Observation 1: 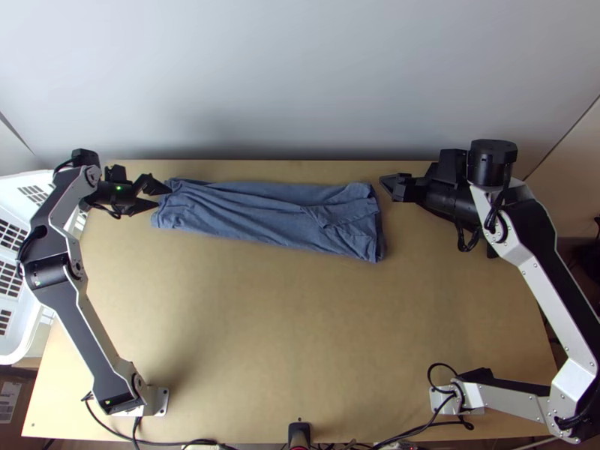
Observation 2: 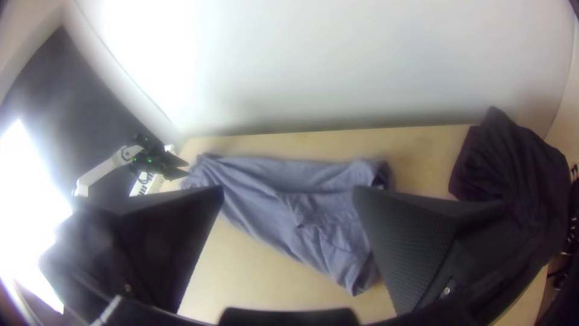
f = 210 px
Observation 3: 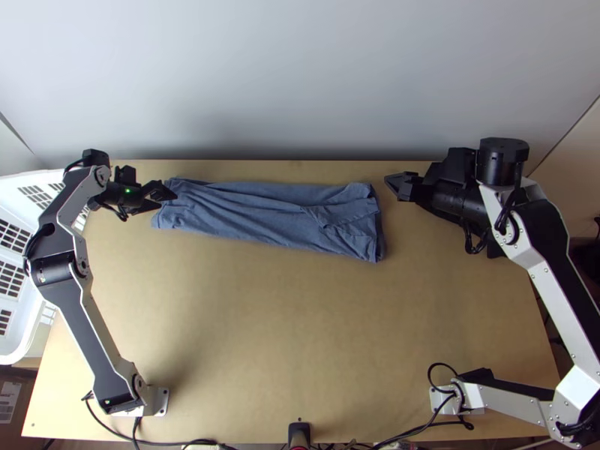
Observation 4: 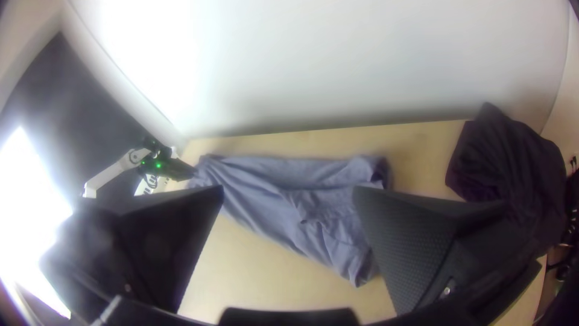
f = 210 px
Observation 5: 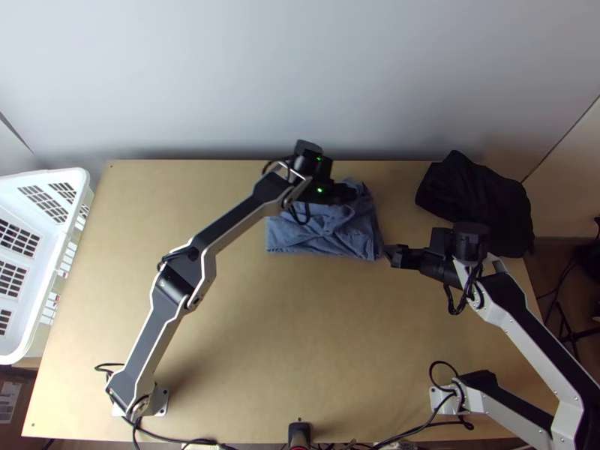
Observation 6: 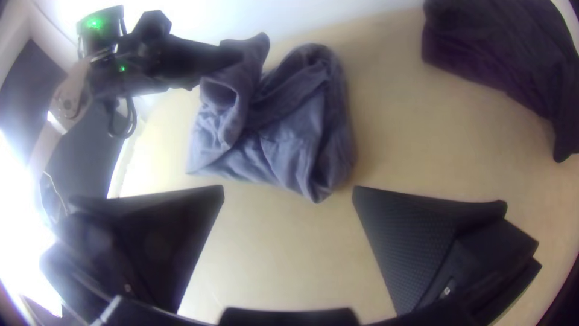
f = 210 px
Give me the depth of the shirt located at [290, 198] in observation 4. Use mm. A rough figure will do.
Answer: 440 mm.
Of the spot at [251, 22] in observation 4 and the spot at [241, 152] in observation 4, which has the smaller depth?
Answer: The spot at [251, 22] in observation 4.
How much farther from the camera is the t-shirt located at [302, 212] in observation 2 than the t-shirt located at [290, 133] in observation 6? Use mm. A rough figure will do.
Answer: 141 mm.
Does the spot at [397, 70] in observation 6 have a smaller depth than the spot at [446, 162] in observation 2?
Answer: Yes.
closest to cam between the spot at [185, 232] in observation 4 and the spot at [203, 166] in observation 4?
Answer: The spot at [185, 232] in observation 4.
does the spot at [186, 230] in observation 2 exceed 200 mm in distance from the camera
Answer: No.
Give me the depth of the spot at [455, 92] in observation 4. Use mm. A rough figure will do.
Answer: 424 mm.
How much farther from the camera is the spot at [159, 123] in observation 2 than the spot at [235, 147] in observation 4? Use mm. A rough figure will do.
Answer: 587 mm.
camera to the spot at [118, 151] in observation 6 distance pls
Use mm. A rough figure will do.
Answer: 880 mm.
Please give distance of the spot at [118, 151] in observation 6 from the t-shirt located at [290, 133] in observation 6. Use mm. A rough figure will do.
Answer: 1168 mm.
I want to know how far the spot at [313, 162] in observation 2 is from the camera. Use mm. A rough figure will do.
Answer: 479 mm.
